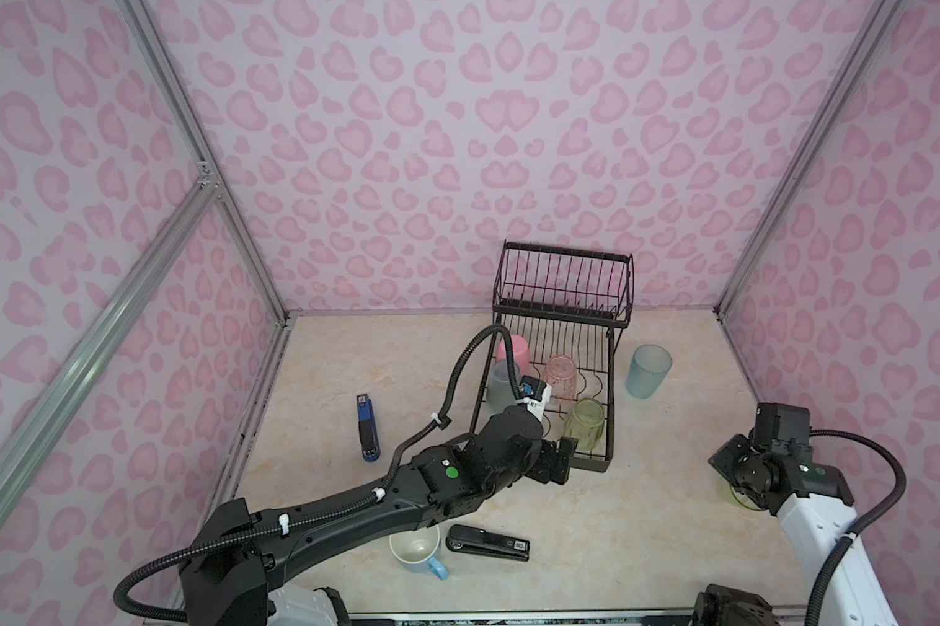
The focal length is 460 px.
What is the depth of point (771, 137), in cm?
92.3
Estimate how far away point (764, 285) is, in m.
1.112
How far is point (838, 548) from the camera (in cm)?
47.2
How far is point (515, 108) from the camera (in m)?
0.884
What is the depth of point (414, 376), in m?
1.100
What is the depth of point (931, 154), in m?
0.708
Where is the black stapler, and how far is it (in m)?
(461, 537), 0.806 m
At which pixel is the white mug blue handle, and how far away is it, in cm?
(415, 551), 83.9 cm
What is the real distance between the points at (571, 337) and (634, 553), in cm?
50.3
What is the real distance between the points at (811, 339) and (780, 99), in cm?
47.3
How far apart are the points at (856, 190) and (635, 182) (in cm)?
38.8
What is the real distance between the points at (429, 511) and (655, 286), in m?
0.936
